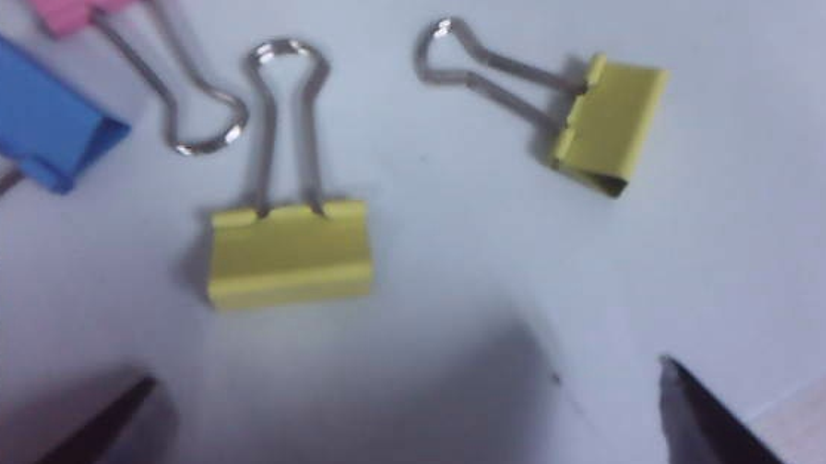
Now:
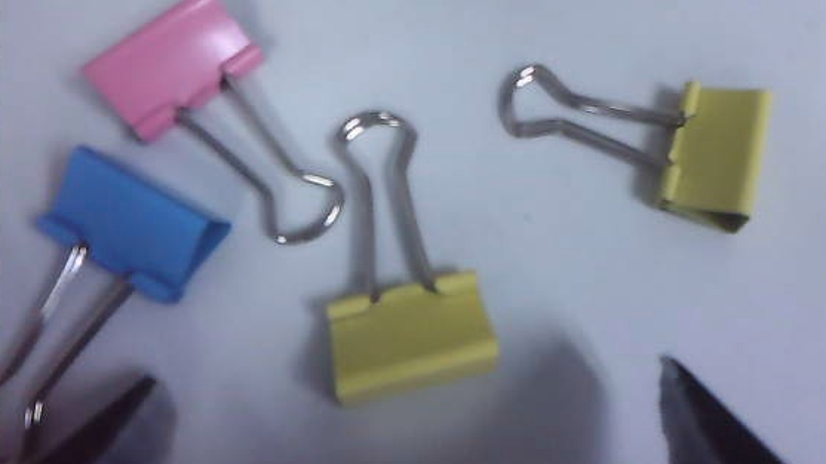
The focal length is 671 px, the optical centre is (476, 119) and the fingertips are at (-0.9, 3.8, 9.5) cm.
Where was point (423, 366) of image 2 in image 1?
[297, 279]
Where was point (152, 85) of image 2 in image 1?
out of view
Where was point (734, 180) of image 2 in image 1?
[620, 147]
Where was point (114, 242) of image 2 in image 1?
[10, 125]
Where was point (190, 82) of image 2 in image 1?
out of view
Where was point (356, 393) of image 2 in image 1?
[226, 296]
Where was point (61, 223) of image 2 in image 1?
out of view
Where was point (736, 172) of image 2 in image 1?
[623, 141]
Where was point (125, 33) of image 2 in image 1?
out of view
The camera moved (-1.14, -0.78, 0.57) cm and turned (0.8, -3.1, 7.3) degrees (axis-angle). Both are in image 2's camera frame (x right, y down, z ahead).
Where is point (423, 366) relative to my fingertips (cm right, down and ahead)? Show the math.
In image 1: (297, 279)
Lens distortion: small
With the camera's turn undone = (297, 279) rotated by (-0.8, 3.1, -7.3) degrees = (357, 306)
Shift in x = 357 − 423 = -66 px
Pixels from centre = 357 − 476 = -119 px
Depth = (focal length × move right − pixels from centre × move ahead) / shift = (671 × (-1.14) − (-119) × 0.57) / (-66) = (-764.94 − (-67.83)) / (-66) = -697.11 / (-66) = 10.6 cm
Right of the camera = (x − centre x) × depth / focal length = (423 − 476) × 10.6 / 671 = -0.8 cm
Down from the camera = (y − centre y) × depth / focal length = (366 − 119) × 10.6 / 671 = 3.9 cm
Offset = (right, down, depth) − fingertips = (-0.8, 3.9, 10.6) − (-0.9, 3.8, 9.5) = (0.1, 0.1, 1.1) cm
Between the fingers? maybe
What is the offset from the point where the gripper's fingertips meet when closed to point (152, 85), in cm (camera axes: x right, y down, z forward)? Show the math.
In image 1: out of view, so can't triangulate
Estimated depth ≈ 11.8 cm
Right of the camera = (x − centre x) × depth / focal length = (152 − 476) × 11.8 / 671 = -5.7 cm
Down from the camera = (y − centre y) × depth / focal length = (85 − 119) × 11.8 / 671 = -0.6 cm
Offset = (right, down, depth) − fingertips = (-5.7, -0.6, 11.8) − (-0.9, 3.8, 9.5) = (-4.8, -4.4, 2.3) cm
Between the fingers? no
